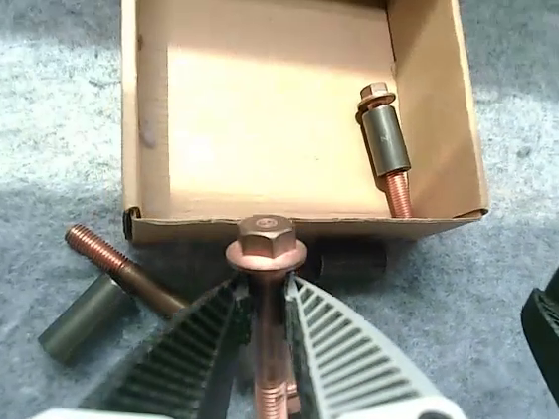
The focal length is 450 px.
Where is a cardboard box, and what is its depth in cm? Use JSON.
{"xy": [248, 70], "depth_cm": 23.5}
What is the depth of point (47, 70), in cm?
20.8
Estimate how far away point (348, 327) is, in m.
0.103
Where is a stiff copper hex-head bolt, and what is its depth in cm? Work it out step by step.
Pixel: (378, 119)
Opposite edges: (371, 154), (405, 147)
Span in the image = sqrt((405 - 371)^2 + (154 - 147)^2) = 35 px
Actual span: about 1.8 cm
Distance = focal length * actual span / span in the image = 450 * 1.8 / 35 = 23.1 cm
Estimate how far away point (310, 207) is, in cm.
22.7
